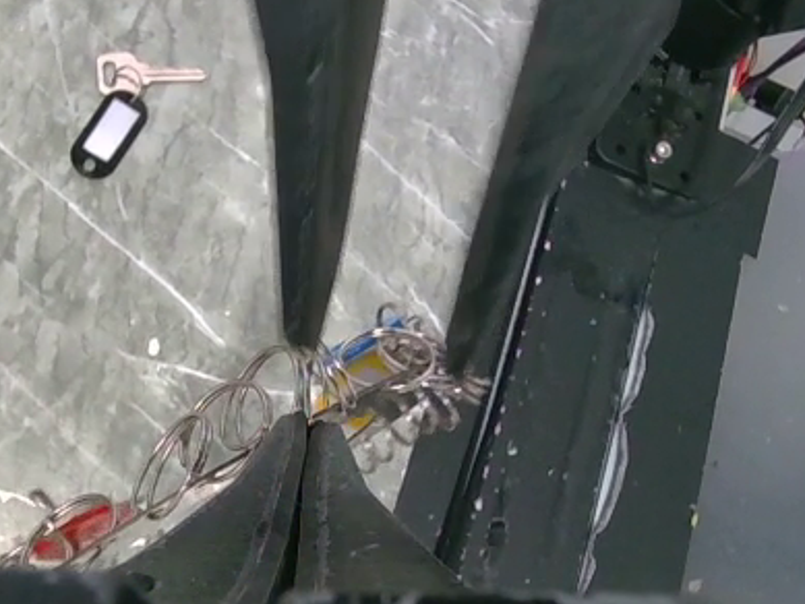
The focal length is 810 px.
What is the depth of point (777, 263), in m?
0.458
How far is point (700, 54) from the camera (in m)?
0.443
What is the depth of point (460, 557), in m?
0.392
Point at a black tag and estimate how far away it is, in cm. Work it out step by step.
Position in the image: (114, 127)
Edge pixels: (81, 174), (135, 96)
Apparent span = √((135 - 81)² + (174 - 96)²) = 95 px
Physical span ≈ 4.7 cm
Depth = focal length · physical span / apparent span = 810 · 4.7 / 95 = 40.1 cm
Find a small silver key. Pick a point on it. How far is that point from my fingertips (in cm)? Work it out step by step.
Where the fingertips would meet: pixel (312, 436), depth ≈ 14.9 cm
Small silver key: pixel (121, 71), depth ≈ 40.2 cm
Ahead = object depth - fingertip depth = 40.2 - 14.9 = 25.3 cm
Right of the fingertips ≈ -10.6 cm
Down from the fingertips ≈ -15.2 cm
Distance = √(ahead² + right² + down²) = √(25.3² + (-10.6)² + (-15.2)²) = 31.4 cm
